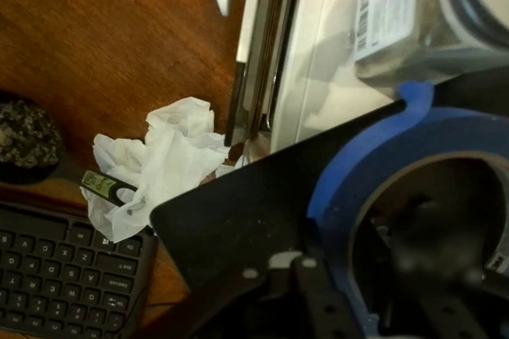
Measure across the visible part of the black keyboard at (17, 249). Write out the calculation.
Physical size: about 12.7 cm
Endpoints: (0, 328), (27, 205)
Size in the image = sqrt((27 - 0)^2 + (328 - 205)^2) = 126 px
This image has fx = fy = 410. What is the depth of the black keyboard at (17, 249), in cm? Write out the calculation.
Depth = focal length * physical size / size in the image = 410 * 12.7 / 126 = 41.3 cm
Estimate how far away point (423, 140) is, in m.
0.14
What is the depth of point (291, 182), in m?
0.19
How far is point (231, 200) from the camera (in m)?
0.19
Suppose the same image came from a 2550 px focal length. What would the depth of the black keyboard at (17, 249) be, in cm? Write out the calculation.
Depth = focal length * physical size / size in the image = 2550 * 12.7 / 126 = 257.0 cm
